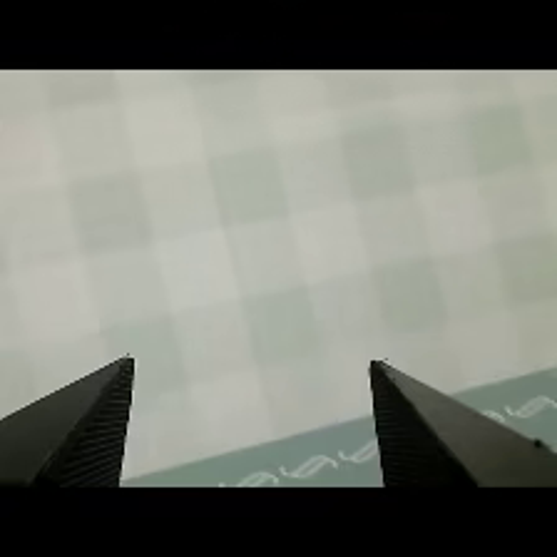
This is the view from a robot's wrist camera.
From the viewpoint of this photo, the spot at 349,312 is 0.342 m away.
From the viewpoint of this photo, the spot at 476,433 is 0.086 m away.
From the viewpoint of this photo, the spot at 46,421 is 0.089 m away.
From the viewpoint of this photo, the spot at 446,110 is 0.356 m away.
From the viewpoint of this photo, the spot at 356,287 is 0.343 m away.
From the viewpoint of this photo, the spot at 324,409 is 0.337 m away.
